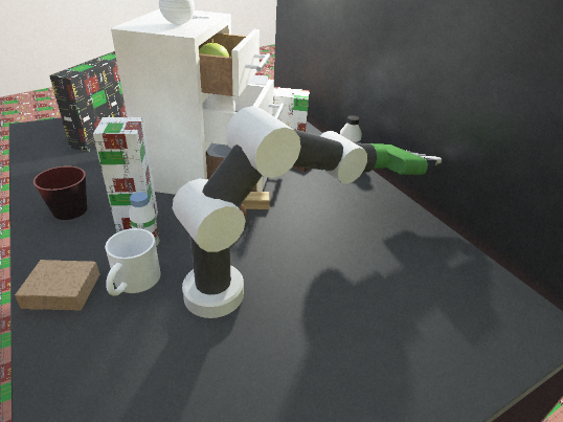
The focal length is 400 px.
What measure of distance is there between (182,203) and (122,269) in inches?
6.98

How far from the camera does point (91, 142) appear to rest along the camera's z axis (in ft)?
3.51

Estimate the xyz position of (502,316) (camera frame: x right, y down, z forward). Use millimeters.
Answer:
(384, 183, 676)

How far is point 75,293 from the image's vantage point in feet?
2.10

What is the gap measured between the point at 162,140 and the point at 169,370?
0.47 m

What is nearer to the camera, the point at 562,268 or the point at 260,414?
the point at 260,414

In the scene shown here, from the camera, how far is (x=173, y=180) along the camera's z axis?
908 mm

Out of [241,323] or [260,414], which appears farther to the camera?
[241,323]

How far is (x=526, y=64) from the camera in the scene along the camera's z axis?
66.9cm

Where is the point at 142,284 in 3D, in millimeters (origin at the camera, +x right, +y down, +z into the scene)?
(-232, 123, 682)

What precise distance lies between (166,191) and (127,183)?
0.19m

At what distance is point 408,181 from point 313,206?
0.27 meters

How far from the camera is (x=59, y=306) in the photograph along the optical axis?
647mm

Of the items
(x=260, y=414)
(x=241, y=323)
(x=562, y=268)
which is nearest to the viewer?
(x=260, y=414)

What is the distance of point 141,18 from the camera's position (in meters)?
0.82

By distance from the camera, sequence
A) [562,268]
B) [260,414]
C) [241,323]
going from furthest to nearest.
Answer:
[562,268] → [241,323] → [260,414]

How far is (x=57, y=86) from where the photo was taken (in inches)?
38.51

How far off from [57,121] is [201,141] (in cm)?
62.6

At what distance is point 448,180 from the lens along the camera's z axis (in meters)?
0.88

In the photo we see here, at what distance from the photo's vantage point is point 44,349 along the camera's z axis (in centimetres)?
59.5

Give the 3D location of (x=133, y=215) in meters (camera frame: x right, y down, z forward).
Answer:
(-0.266, 0.007, 0.731)

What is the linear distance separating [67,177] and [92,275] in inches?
11.04
